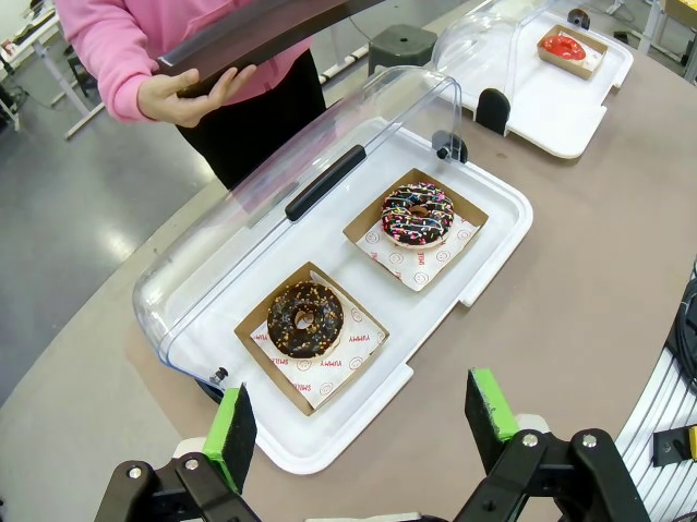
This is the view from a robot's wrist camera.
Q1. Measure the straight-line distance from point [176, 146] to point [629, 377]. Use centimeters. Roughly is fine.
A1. 230cm

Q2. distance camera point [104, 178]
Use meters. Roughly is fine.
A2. 2.05m

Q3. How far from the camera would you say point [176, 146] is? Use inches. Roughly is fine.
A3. 82in

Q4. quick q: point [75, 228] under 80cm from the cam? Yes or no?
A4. no

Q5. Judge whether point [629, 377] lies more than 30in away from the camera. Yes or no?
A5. no

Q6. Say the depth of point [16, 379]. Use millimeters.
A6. 1485mm

